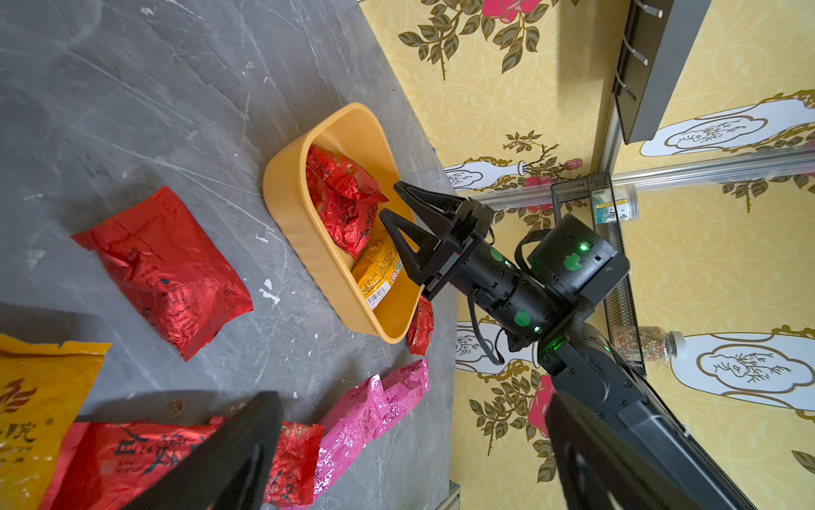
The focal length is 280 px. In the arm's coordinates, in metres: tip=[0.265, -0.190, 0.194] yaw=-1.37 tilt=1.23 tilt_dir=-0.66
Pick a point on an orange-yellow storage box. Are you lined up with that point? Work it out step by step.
Orange-yellow storage box: at (286, 199)
Spot straight below the gripper: (129, 362)
Error right in the picture ~ 0.069 m
Error up in the picture ~ 0.114 m
Picture right, in the arm's axes = (cos(yaw), sin(yaw)) = (cos(-1.37), sin(-1.37)) = (0.199, -0.980)
Picture up, in the arm's axes = (-sin(yaw), cos(yaw)) = (0.980, 0.199)
Move = error right * picture right + error up * picture up = 0.069 * (0.199, -0.980) + 0.114 * (0.980, 0.199) = (0.125, -0.045) m
Target = tip + move = (0.265, -0.190) + (0.125, -0.045) = (0.390, -0.235) m
Length of the move = sqrt(0.125**2 + (-0.045)**2) = 0.133 m
Lined up (within 0.02 m)? 0.133 >= 0.02, so no
